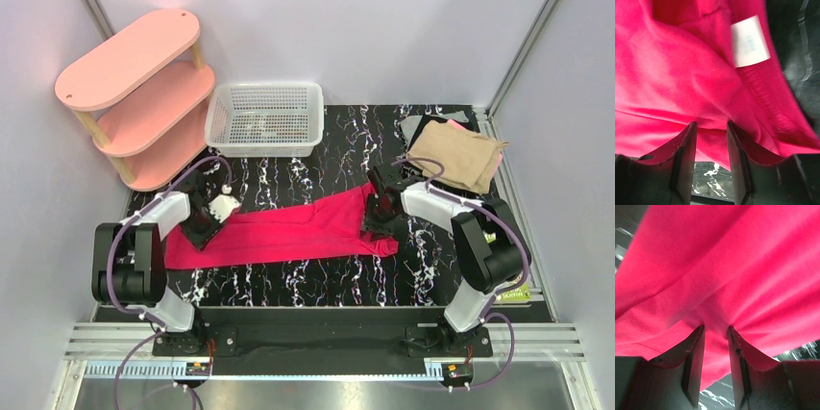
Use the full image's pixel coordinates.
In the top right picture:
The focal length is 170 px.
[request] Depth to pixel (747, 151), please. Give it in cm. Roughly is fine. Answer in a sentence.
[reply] From the viewpoint of this photo, pixel (747, 151) is 8 cm away.
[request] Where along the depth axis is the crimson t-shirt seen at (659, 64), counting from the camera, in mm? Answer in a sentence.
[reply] The crimson t-shirt seen at (659, 64) lies at roughly 117 mm from the camera.
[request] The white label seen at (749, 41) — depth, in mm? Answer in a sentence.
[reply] The distance from the camera to the white label seen at (749, 41) is 103 mm.
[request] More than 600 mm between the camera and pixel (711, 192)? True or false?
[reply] false
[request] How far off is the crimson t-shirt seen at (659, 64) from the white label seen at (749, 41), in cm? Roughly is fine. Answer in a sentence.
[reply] distance from the white label seen at (749, 41) to the crimson t-shirt seen at (659, 64) is roughly 6 cm
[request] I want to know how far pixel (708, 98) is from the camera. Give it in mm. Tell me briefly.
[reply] Pixel (708, 98) is at a depth of 126 mm.
